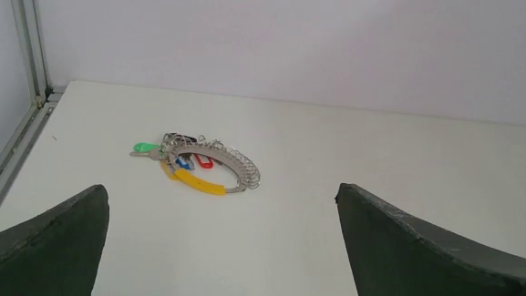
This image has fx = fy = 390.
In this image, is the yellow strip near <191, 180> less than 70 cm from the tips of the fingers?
Yes
